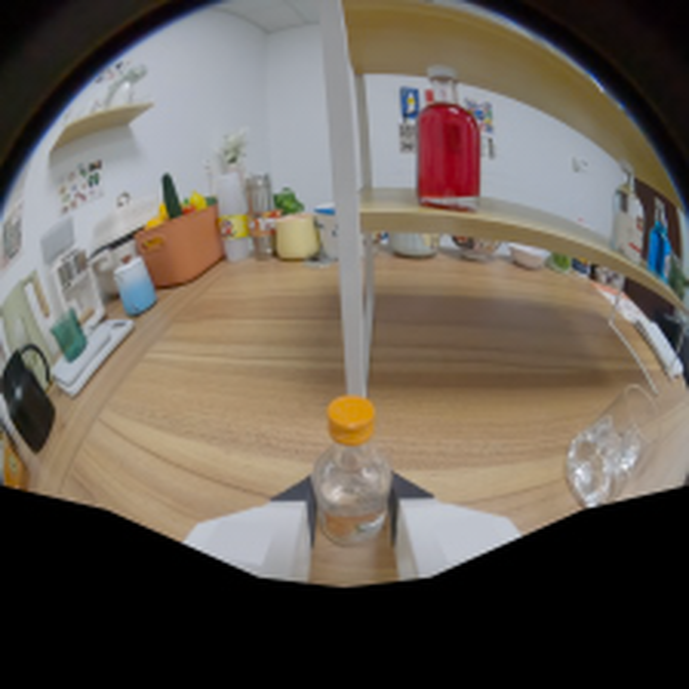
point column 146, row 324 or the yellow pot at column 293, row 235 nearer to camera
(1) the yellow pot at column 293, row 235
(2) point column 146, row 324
(2) point column 146, row 324
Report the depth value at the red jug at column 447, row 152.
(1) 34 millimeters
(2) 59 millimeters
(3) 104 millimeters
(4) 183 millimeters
(3) 104 millimeters
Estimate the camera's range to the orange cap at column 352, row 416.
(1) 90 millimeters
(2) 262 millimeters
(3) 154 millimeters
(1) 90 millimeters
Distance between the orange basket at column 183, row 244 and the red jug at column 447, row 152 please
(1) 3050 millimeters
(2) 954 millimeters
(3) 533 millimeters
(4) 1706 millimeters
(3) 533 millimeters
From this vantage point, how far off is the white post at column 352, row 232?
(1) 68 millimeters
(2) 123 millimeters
(2) 123 millimeters
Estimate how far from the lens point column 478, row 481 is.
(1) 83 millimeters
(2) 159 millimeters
(2) 159 millimeters
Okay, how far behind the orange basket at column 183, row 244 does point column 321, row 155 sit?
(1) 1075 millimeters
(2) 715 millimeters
(1) 1075 millimeters
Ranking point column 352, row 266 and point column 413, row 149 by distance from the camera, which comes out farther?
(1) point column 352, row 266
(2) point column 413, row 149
(2) point column 413, row 149
